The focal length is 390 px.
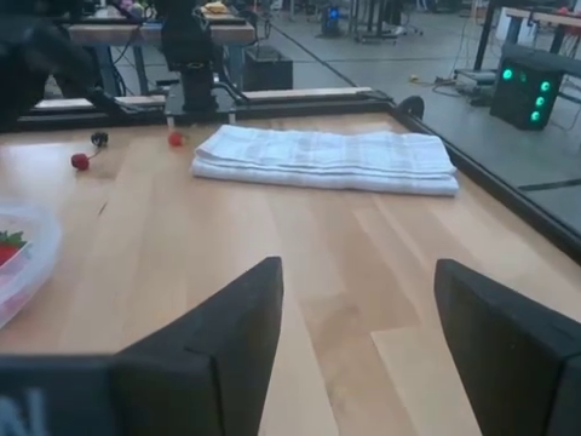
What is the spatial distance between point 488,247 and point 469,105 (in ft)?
11.955

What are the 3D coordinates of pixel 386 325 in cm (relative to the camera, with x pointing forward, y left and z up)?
(31.3, -7.9, -8.7)

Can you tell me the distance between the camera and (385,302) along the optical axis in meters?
0.334

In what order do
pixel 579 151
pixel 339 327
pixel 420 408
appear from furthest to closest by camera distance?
pixel 579 151, pixel 339 327, pixel 420 408

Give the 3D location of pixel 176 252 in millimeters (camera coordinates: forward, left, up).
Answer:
(398, 112, -34)

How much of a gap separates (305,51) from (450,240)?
14.572 ft

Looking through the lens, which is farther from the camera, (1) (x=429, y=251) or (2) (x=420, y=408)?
(1) (x=429, y=251)

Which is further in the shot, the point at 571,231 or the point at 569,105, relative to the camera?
the point at 569,105

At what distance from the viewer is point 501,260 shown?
379 mm

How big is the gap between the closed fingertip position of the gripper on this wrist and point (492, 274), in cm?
31.0

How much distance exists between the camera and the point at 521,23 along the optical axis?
324.6 centimetres

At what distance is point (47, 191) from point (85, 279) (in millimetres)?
200

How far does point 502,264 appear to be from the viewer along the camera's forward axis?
0.373 meters

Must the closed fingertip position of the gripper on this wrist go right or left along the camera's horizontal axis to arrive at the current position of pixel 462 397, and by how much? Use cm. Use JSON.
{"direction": "right", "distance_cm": 9.8}

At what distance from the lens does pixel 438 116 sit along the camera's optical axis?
129.36 inches

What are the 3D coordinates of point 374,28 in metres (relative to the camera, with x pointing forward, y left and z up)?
(4.872, -1.078, 2.409)

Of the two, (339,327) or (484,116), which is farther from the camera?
(484,116)

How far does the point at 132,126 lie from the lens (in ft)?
2.320

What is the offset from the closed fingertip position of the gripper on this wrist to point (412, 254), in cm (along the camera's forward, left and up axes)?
(28.1, -10.5, -2.0)

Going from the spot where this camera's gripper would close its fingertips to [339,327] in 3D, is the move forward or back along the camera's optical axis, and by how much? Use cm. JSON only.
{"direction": "forward", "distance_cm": 20.4}

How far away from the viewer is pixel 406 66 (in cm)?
412.3

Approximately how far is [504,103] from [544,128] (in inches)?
15.42

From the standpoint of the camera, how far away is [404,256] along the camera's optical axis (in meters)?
0.387

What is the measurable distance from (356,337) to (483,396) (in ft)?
0.756

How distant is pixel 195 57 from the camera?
668mm

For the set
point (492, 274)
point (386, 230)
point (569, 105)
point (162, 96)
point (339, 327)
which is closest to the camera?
point (339, 327)

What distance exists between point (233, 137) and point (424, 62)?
4329 millimetres
